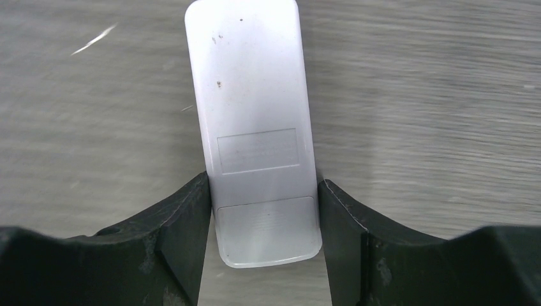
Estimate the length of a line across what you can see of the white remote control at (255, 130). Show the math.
Actual size ≈ 5.1 cm
Endpoints: (202, 136), (310, 124)
Apparent size = √((310 - 202)² + (136 - 124)²) = 109 px
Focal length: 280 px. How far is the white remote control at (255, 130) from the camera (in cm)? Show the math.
Distance = focal length · actual size / apparent size = 280 · 5.1 / 109 = 13.1 cm
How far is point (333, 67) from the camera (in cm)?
14.8
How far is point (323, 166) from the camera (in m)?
0.153
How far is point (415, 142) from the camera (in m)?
0.152
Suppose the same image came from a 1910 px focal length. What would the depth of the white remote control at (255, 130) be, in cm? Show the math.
Distance = focal length · actual size / apparent size = 1910 · 5.1 / 109 = 89.4 cm
